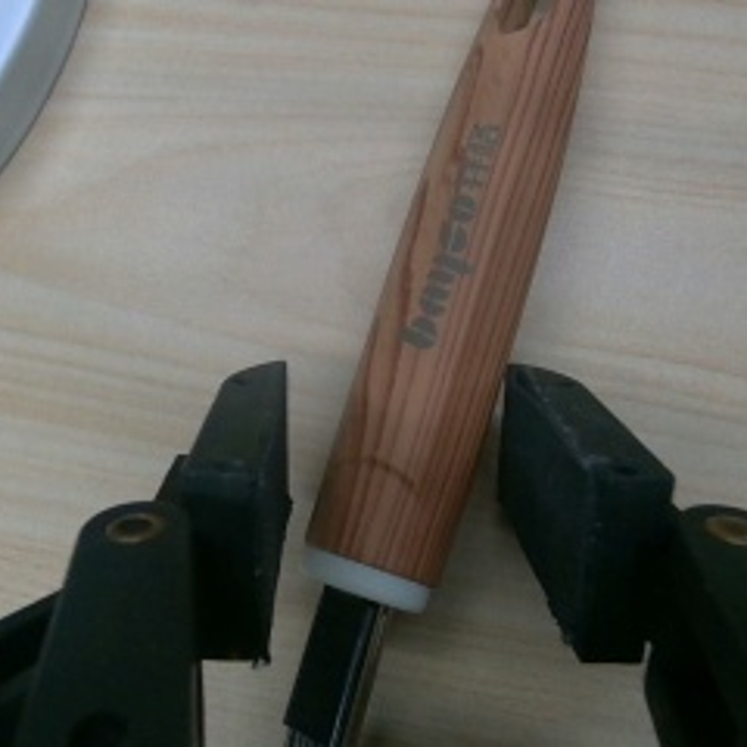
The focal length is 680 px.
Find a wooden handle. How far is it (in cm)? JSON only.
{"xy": [390, 499], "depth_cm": 9.4}
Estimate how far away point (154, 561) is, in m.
0.062
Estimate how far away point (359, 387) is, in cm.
10.1
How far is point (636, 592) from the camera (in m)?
0.071
